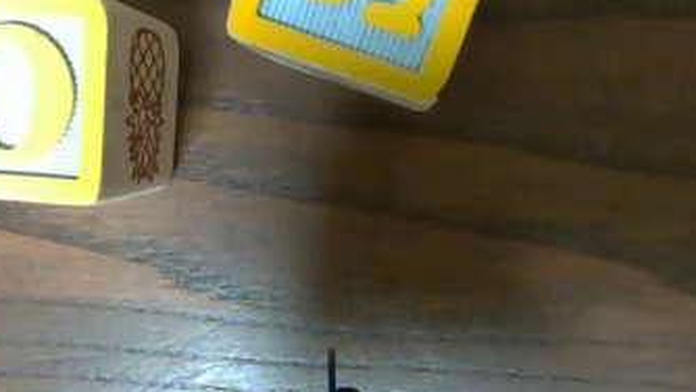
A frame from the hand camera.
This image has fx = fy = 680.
Query: From the camera, how far is the surface at <211, 138>? No need to be exact. Tell me briefly.
Result: About 12 centimetres from the camera.
Query: From the camera, how far is the surface at <111, 149>? No need to be exact. Tell me briefly.
Result: About 9 centimetres from the camera.
Query: From the camera, how far is the surface at <640, 224>? No need to be exact. Tell me briefly.
Result: About 12 centimetres from the camera.
Query: From the camera, how far is the surface at <224, 9>? No need to be exact. Tell me briefly.
Result: About 12 centimetres from the camera.
Query: From the camera, how far is the surface at <11, 251>? No need to be exact. Tell me briefly.
Result: About 12 centimetres from the camera.
Query: From the camera, how far is the surface at <434, 334>? No need to be exact. Tell me briefly.
Result: About 12 centimetres from the camera.
Query: Determine whether the surface at <332, 203> is positioned at a distance of less than 20 centimetres from the camera. (yes/no)
Result: yes
